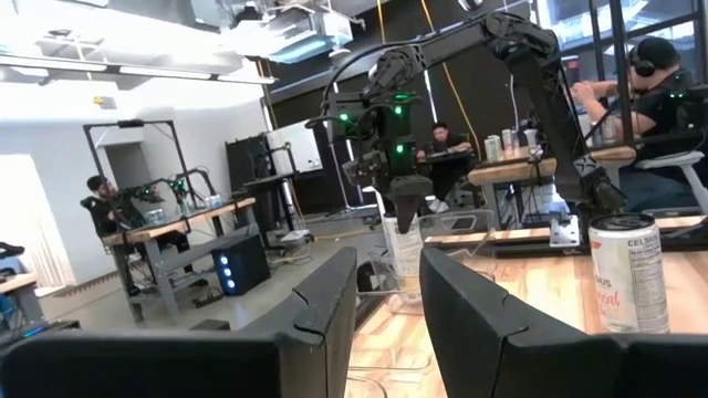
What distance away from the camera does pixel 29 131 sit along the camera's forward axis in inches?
149.70

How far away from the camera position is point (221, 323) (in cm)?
201.9

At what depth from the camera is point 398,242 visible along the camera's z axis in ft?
1.912

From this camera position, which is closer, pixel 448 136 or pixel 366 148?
pixel 366 148

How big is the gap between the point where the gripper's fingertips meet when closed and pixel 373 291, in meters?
0.590

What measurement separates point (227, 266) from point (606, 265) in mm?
3541

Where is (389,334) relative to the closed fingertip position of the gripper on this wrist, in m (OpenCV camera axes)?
(0.040, 0.184, 0.442)

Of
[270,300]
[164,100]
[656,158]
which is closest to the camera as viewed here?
[656,158]

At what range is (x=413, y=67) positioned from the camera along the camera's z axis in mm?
539

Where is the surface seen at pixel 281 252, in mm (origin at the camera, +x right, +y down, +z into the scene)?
(-975, 645, 4616)

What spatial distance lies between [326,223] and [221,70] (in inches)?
99.59

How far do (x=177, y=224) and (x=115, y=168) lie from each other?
6.026ft

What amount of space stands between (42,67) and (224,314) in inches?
117.14

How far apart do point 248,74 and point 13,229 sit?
319.7 cm

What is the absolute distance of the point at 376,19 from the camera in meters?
4.484

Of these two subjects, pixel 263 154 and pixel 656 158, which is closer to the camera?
pixel 656 158

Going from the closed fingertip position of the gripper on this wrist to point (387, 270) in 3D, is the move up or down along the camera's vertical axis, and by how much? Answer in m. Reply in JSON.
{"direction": "down", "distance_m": 0.103}

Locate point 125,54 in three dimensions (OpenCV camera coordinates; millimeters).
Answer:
(-2585, -1650, 3954)

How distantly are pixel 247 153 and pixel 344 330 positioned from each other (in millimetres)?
4992

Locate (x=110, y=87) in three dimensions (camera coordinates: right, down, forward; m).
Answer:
(-2.967, -1.376, 4.253)

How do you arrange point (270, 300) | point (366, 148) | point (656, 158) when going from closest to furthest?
point (366, 148)
point (656, 158)
point (270, 300)

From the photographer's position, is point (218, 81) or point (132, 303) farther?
point (218, 81)

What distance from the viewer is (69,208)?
3.989 metres

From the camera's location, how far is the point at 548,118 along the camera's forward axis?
0.614 metres

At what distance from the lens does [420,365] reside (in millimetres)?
459

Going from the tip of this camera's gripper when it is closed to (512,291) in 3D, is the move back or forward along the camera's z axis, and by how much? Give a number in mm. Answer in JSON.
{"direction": "forward", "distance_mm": 479}

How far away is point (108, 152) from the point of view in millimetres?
4054
